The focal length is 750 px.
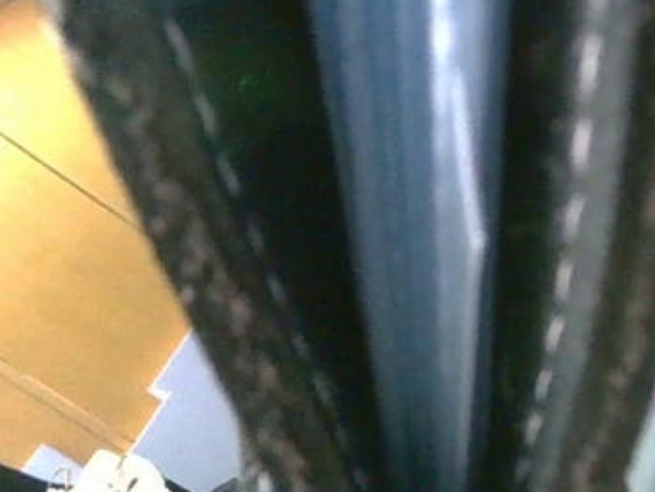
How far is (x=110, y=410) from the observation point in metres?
3.409

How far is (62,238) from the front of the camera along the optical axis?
11.864ft

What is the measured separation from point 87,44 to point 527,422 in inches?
1.65

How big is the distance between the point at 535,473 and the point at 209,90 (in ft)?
0.125

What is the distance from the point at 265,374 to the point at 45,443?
3.519 m

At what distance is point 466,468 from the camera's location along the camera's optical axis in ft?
0.206

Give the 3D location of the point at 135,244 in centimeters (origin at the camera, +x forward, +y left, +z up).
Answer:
(369.8, 89.9, 1.7)

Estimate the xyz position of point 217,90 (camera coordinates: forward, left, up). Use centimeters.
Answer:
(5.2, 0.7, 1.1)

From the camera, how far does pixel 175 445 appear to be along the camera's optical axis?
3404 mm

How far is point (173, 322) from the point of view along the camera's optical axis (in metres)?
3.620

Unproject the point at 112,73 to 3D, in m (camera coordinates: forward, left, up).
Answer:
(0.049, 0.014, 0.011)

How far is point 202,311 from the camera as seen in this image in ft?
0.186

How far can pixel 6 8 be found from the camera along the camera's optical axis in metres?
3.972

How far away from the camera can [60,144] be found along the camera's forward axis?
3.763 metres

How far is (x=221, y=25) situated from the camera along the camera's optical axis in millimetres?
51
